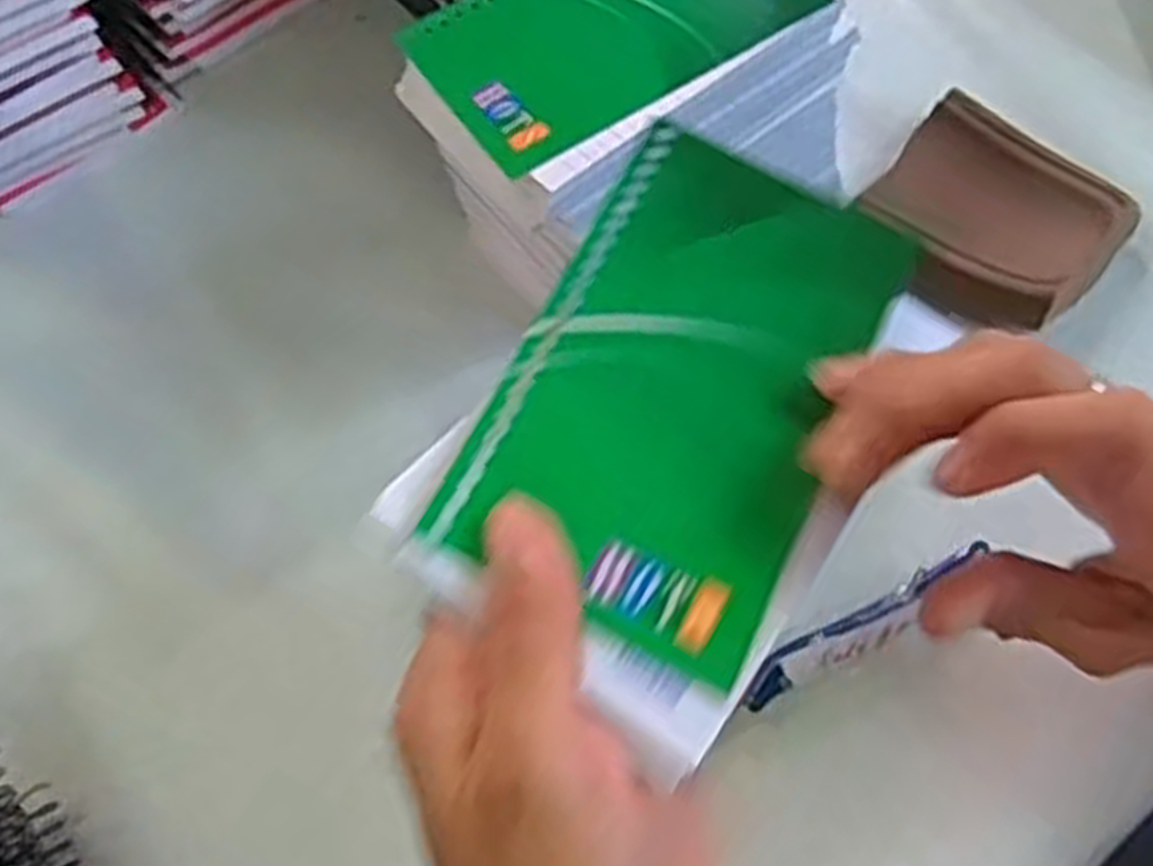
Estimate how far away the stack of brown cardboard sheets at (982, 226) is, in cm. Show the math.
Opposite edges: (890, 163), (1092, 288)
Physical span: about 9.2 cm
Span in pixels = sqrt((1092 - 890)^2 + (288 - 163)^2) = 238 px
Focal length: about 1230 px
Distance = focal length * physical span / span in pixels = 1230 * 9.2 / 238 = 47.5 cm
